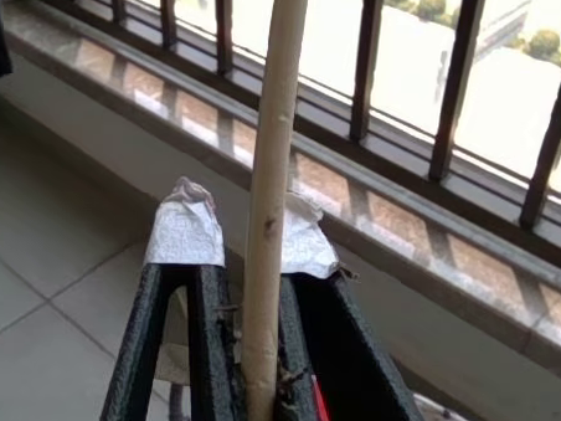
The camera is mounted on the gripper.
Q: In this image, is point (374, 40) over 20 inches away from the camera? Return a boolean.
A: True
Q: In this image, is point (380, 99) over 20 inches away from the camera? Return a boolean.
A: True
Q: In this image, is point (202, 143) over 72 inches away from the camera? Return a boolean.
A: False
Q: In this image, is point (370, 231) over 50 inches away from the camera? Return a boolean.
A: False
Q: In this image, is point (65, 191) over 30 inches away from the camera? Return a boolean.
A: True
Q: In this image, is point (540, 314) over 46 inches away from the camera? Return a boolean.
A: False
